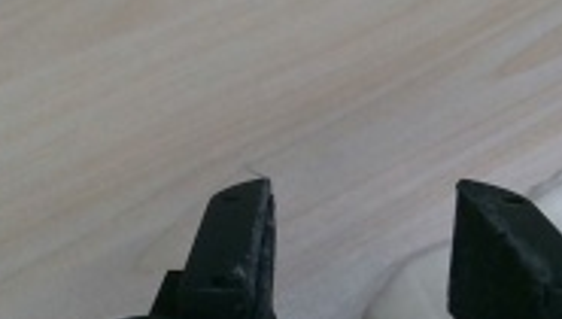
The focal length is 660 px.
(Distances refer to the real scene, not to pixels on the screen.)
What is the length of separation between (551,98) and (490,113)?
16mm

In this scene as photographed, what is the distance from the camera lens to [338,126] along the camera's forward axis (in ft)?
0.525

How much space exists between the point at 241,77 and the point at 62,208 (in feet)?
0.176

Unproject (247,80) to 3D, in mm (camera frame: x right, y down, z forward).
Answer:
(-8, -20, 168)

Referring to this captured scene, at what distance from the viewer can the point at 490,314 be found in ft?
0.281

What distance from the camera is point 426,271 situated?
14.0 centimetres

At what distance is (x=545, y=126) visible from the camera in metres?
0.158

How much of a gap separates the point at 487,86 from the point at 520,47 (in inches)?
0.66

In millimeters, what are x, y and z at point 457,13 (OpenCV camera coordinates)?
(47, -39, 178)

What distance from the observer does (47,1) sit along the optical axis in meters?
0.185

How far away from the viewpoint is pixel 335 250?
14.4cm

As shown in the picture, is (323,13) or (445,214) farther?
(323,13)

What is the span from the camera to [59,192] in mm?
153

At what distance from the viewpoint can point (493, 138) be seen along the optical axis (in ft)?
0.515

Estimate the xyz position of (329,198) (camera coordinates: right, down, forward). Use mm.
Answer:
(11, 9, 150)

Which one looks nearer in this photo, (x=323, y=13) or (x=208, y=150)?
(x=208, y=150)

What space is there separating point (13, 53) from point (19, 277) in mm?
64

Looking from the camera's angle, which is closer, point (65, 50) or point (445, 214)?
point (445, 214)

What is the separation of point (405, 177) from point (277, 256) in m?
0.035

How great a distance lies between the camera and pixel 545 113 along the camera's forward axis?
0.526 ft

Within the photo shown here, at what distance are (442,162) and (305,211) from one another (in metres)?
0.035
